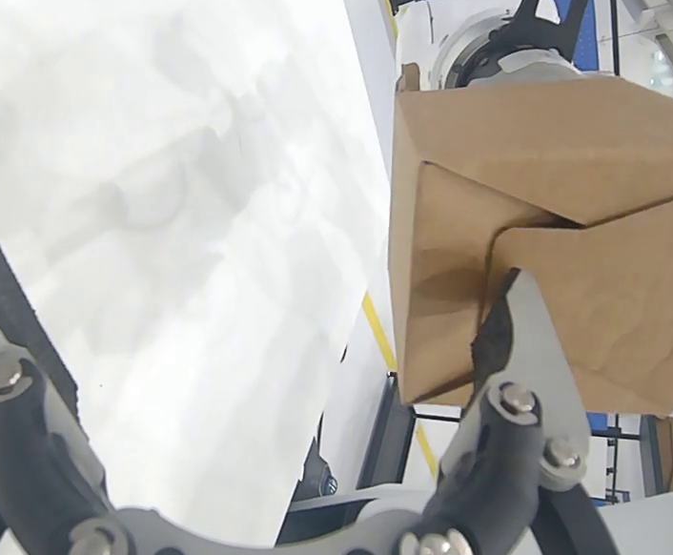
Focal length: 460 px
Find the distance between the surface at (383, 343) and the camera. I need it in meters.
2.32 m
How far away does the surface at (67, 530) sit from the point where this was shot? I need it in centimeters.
6 cm
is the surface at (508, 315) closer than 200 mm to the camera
Yes
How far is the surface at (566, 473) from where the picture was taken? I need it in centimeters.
9 cm
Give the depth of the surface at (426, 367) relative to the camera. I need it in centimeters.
15 cm
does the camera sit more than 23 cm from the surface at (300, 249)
Yes
